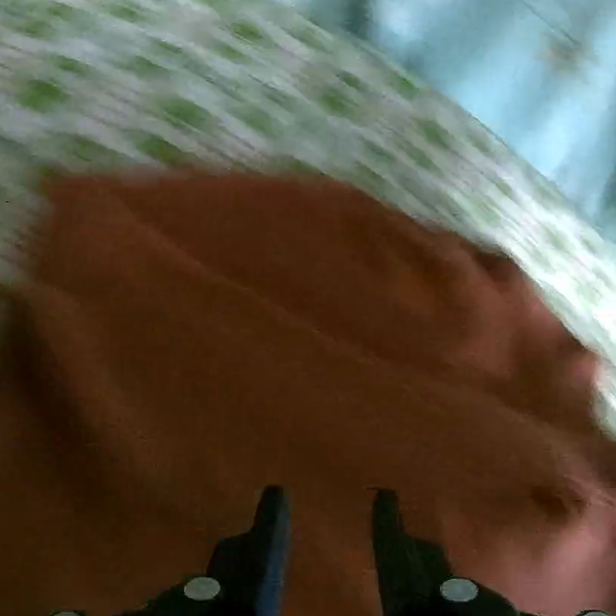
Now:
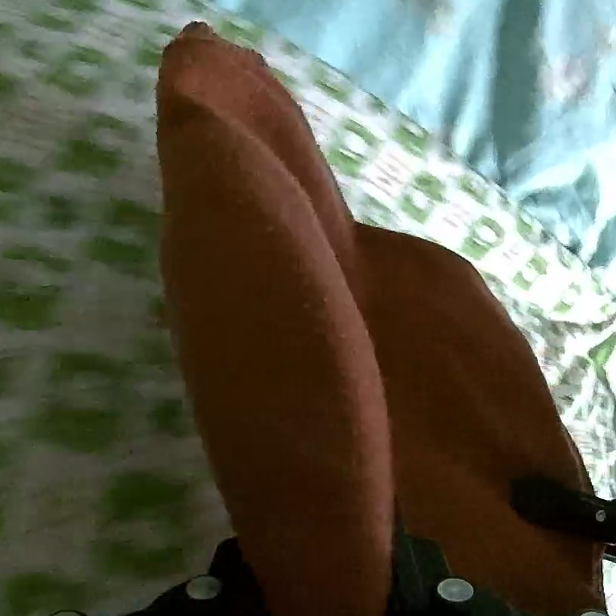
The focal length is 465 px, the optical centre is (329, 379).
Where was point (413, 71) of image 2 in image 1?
[552, 133]
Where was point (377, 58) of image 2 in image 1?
[521, 117]
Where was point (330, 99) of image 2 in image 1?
[486, 159]
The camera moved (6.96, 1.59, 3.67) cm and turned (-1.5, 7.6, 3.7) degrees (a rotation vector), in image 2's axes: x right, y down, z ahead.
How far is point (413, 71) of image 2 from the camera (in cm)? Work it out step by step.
In image 1: (552, 133)
Lens distortion: too large to triangulate
Estimated depth ≈ 31.9 cm
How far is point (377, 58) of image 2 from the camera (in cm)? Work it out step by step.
In image 1: (521, 117)
Lens distortion: too large to triangulate
Estimated depth ≈ 30.9 cm
